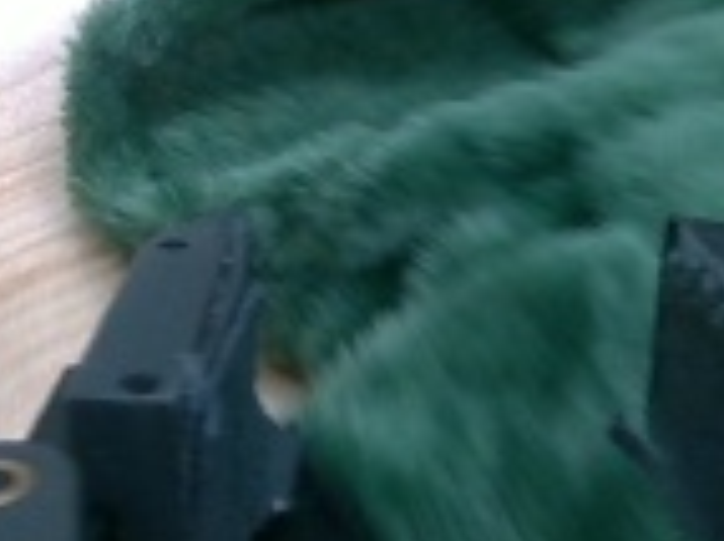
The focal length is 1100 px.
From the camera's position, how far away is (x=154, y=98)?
145 mm

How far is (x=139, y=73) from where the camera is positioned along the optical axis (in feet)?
0.47

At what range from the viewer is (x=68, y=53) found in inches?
6.32

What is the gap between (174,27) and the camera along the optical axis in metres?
0.14

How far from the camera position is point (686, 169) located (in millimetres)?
131

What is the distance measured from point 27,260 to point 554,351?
7.0cm

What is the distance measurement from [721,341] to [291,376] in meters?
0.06

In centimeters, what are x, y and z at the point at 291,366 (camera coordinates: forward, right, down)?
(12.9, -0.8, 1.1)

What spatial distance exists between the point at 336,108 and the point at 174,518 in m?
0.09

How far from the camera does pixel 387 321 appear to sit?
121 millimetres

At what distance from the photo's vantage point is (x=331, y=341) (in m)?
0.12

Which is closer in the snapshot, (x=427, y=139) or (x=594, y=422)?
(x=594, y=422)

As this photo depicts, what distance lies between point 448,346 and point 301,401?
0.88 inches

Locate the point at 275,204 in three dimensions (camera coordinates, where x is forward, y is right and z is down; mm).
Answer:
(132, -10, -8)

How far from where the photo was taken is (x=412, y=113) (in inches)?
5.77

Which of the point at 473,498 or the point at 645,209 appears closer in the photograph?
the point at 473,498

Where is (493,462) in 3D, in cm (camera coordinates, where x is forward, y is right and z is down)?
(10.4, 1.2, 1.8)

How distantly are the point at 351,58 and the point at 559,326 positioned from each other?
0.06 meters

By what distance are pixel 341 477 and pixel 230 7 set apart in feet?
0.23

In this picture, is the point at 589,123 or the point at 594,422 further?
the point at 589,123

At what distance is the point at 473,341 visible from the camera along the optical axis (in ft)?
0.36
